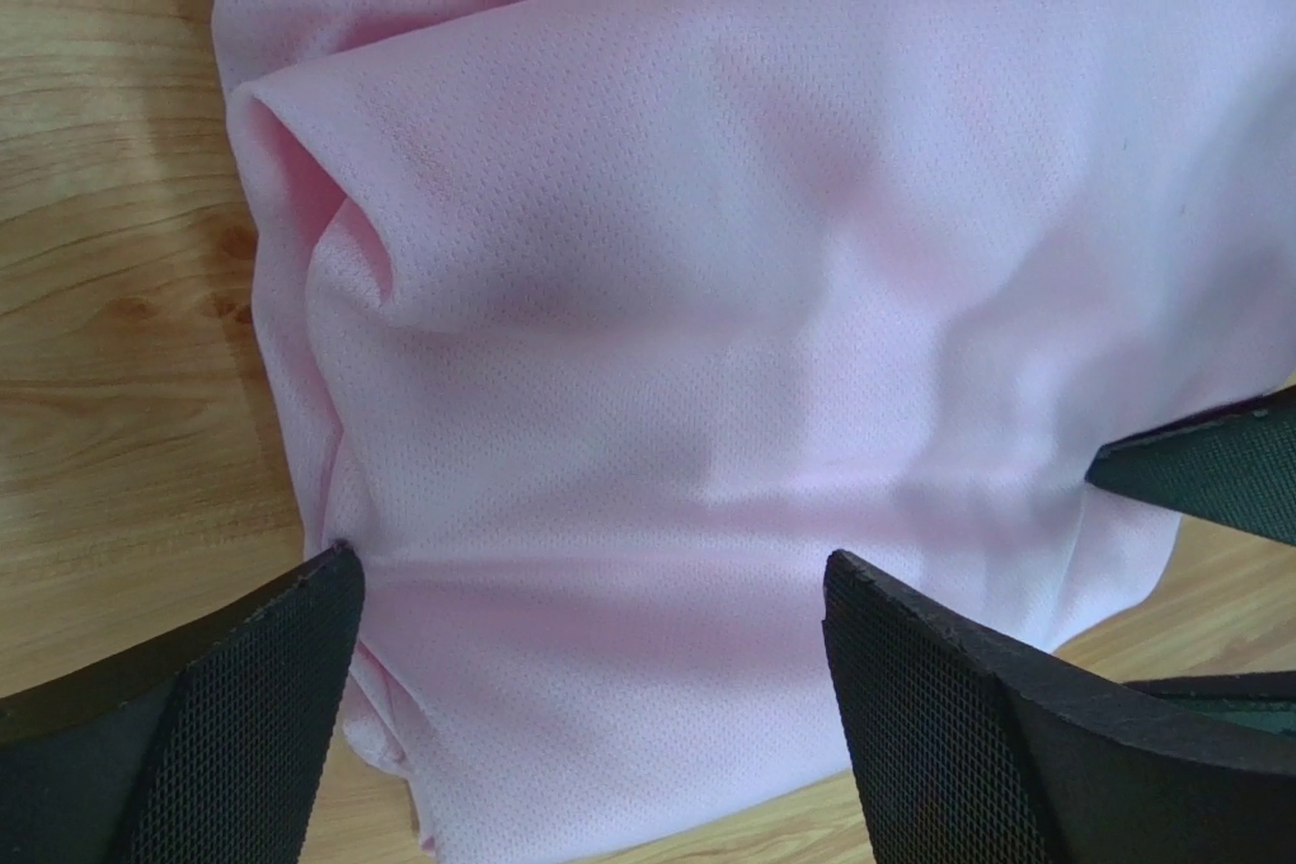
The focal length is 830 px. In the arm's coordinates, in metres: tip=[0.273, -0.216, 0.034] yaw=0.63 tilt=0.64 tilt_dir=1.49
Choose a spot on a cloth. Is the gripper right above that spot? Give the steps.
Cloth: at (686, 383)
Going straight down, the gripper lands at: (567, 546)
Gap right in the image ≈ 0.023 m
Gap up in the image ≈ 0.030 m
Image right, in the arm's axes = (cos(yaw), sin(yaw)) = (cos(0.63), sin(0.63)) = (0.808, 0.589)
Image up, in the arm's axes = (-sin(yaw), cos(yaw)) = (-0.589, 0.808)
Move = gap right × image right + gap up × image up = 0.023 × (0.808, 0.589) + 0.030 × (-0.589, 0.808) = (0.001, 0.038) m
Target = tip + move = (0.273, -0.216) + (0.001, 0.038) = (0.274, -0.178) m
Distance to move = √(0.001² + 0.038²) = 0.038 m
Lined up (within 0.02 m)? 0.038 ≥ 0.02, so no
